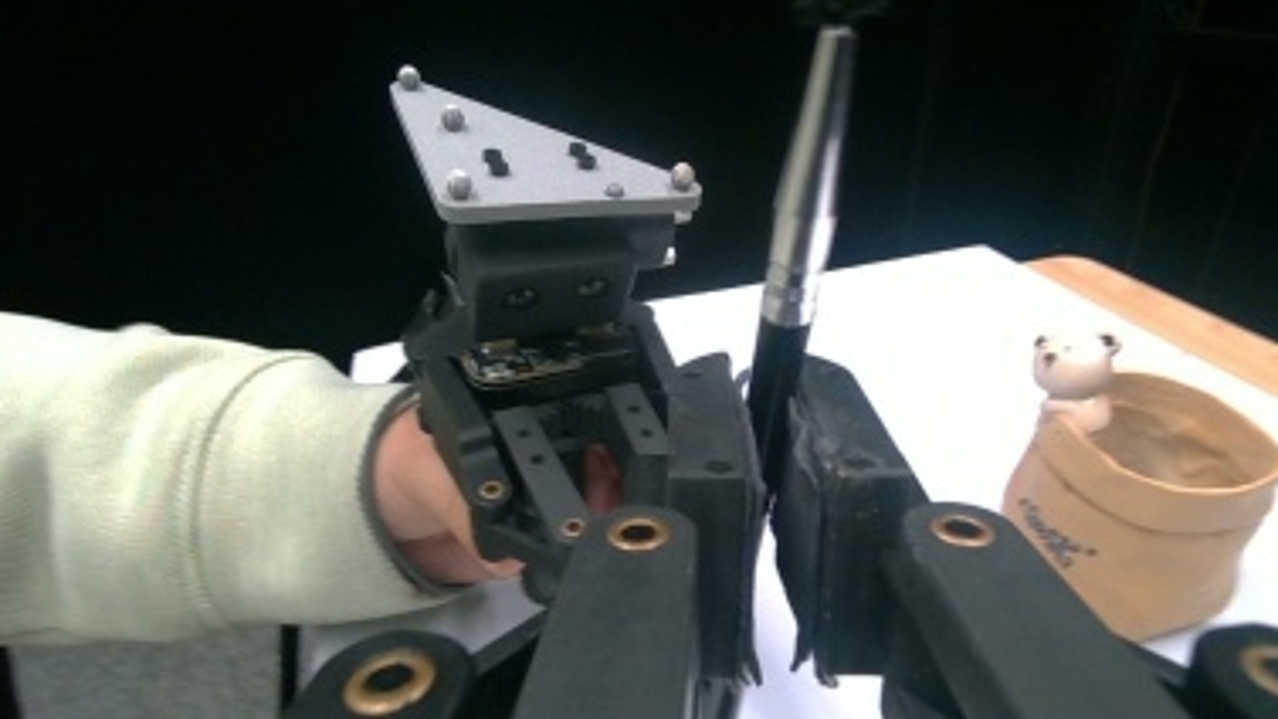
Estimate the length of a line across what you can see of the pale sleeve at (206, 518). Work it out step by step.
Real span ~ 10.7 cm
Endpoints: (206, 340), (206, 629)
Apparent span = 629 - 340 = 289 px
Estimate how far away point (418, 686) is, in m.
0.06
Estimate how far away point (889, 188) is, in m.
1.29
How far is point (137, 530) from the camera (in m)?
0.25
